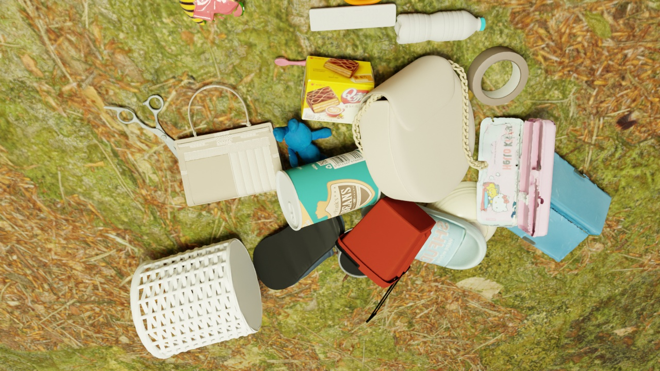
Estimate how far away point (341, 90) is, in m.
0.727
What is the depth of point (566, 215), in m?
0.887
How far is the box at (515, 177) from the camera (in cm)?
82.6
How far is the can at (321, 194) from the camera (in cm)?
78.0
